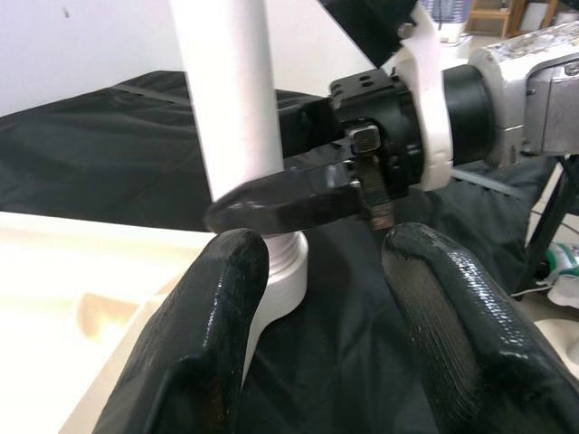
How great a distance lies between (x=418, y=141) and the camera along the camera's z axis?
0.149 meters

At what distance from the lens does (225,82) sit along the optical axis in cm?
14.4

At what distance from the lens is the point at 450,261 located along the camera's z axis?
71 mm

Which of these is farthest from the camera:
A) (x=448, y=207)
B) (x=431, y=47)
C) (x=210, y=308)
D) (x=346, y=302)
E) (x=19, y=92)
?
(x=19, y=92)

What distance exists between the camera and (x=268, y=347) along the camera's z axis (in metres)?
0.192

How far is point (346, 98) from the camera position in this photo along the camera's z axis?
152mm

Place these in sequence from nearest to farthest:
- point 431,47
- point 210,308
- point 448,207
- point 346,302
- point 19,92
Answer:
point 210,308 → point 431,47 → point 346,302 → point 448,207 → point 19,92

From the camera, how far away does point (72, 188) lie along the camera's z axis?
0.323m

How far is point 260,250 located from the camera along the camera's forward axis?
0.313 feet

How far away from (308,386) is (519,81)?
0.525 ft

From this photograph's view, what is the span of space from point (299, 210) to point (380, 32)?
7.3 cm

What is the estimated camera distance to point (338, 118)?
0.151m

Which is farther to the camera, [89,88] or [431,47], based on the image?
[89,88]

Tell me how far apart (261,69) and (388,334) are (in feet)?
0.478

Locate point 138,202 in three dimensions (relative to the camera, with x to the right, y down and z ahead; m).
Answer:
(-0.128, -0.010, 0.305)

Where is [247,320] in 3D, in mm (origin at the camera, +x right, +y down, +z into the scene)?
(-10, 23, 79)

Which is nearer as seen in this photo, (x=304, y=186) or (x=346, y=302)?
(x=304, y=186)

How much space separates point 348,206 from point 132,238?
0.112m

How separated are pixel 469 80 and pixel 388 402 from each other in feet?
0.480

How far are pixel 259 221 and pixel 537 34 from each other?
0.140 metres

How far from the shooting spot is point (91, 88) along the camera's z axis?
55.2 cm

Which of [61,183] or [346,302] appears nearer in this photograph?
[346,302]

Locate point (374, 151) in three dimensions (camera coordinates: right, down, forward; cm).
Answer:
(3.3, -2.6, 14.9)
